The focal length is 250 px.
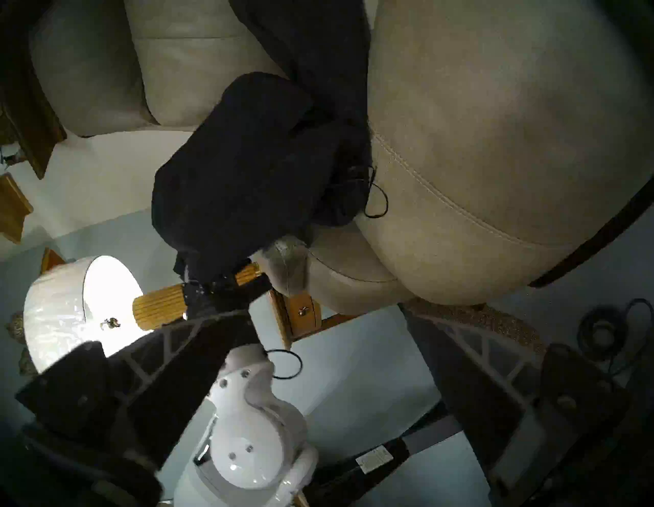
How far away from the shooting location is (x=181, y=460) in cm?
80.6

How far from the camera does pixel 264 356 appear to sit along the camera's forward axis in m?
0.264

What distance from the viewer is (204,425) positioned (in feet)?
2.928

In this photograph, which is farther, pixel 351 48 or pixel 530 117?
pixel 351 48

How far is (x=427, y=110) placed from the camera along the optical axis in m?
0.191

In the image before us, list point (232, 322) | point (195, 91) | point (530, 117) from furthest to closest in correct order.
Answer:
point (195, 91), point (530, 117), point (232, 322)

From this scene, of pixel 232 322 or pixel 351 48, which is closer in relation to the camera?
pixel 232 322

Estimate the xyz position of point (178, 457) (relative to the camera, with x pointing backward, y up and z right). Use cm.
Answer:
(-81.1, -83.4, -57.7)

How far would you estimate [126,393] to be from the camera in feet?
0.181

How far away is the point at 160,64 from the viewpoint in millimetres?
437

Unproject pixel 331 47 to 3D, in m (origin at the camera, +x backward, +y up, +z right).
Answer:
(-0.243, 0.217, 0.009)

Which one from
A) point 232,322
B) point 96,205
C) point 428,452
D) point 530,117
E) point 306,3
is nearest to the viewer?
point 232,322

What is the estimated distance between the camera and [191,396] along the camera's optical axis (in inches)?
3.03

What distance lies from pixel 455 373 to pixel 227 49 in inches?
23.24

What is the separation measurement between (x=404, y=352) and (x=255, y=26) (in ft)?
4.187

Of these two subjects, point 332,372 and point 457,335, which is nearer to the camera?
point 457,335

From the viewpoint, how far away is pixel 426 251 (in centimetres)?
27.3

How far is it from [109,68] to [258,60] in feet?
1.153

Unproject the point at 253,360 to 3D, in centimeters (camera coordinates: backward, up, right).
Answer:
(-25.0, -11.6, -7.3)

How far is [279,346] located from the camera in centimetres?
110.6

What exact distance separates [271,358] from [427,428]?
680 millimetres

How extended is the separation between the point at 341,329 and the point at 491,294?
959 mm

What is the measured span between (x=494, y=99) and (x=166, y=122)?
2.354 ft
